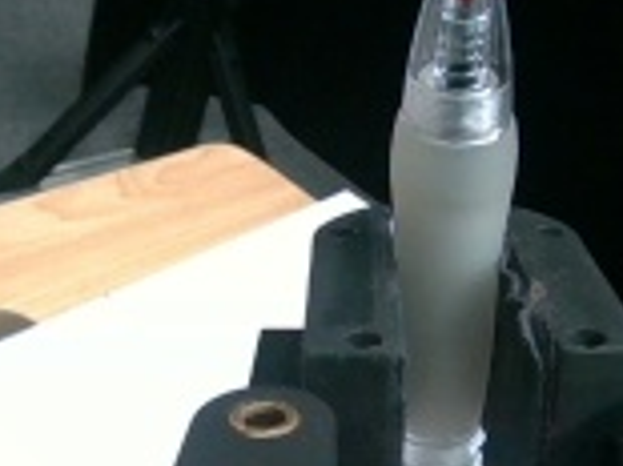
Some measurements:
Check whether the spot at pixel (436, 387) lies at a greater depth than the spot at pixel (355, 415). yes
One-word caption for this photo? Gripping
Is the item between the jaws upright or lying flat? upright
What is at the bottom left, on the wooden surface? It is a plain white sheet, probably paper.
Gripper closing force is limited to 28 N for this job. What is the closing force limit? The closing force limit is 28 N.
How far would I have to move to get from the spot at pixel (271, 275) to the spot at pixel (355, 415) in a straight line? approximately 15.5 inches
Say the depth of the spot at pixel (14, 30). approximately 77.6 inches
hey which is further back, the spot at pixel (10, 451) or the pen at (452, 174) the spot at pixel (10, 451)
